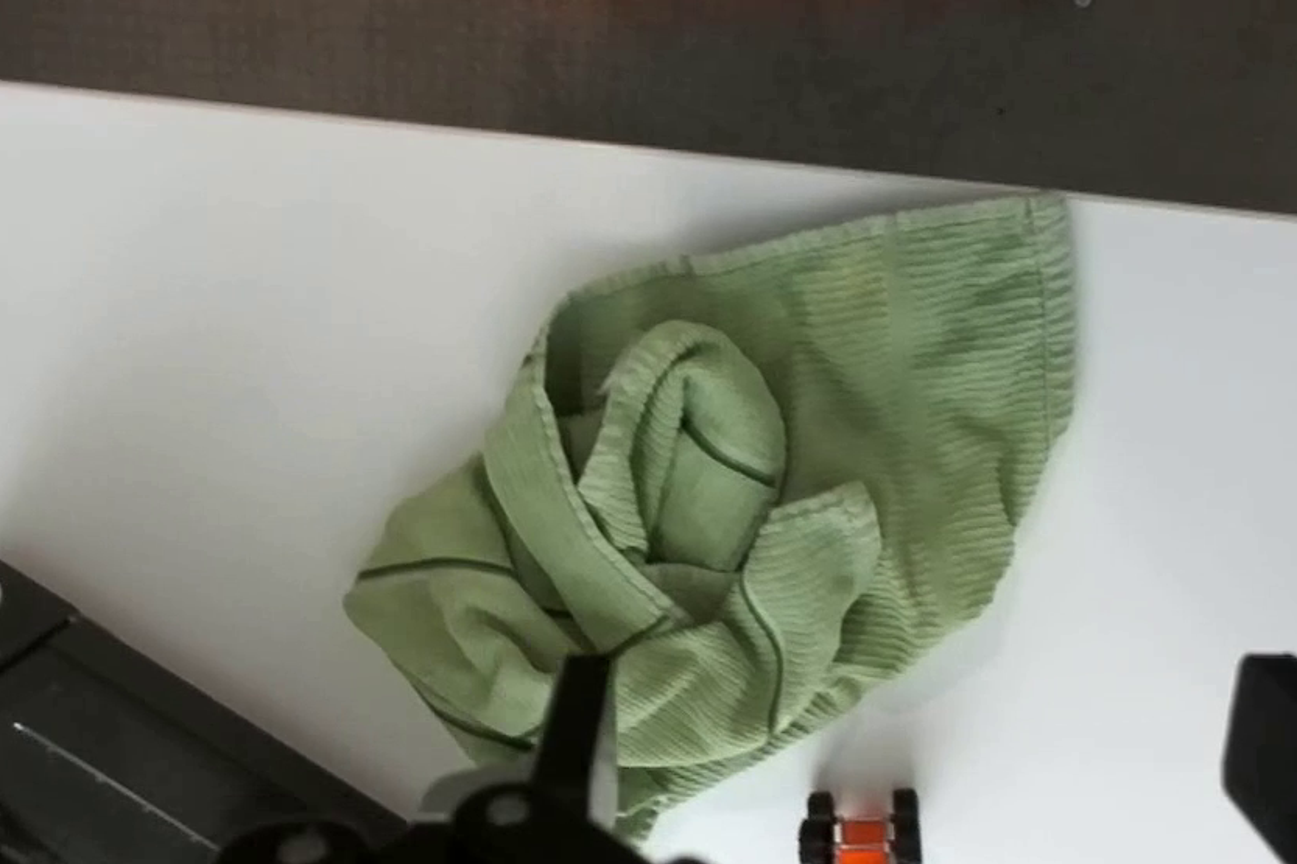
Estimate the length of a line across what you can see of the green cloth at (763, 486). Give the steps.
Actual size ≈ 20.8 cm
Edges: (609, 278), (899, 670)
Apparent size = √((899 − 609)² + (670 − 278)²) = 488 px
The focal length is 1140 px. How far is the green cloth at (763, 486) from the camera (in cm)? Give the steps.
Distance = focal length × actual size ÷ apparent size = 1140 × 20.8 ÷ 488 = 48.6 cm
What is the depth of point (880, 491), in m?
0.483
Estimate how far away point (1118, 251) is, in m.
0.458
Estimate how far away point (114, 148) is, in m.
0.493
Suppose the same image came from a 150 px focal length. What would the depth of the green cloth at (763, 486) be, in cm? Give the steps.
Distance = focal length × actual size ÷ apparent size = 150 × 20.8 ÷ 488 = 6.4 cm
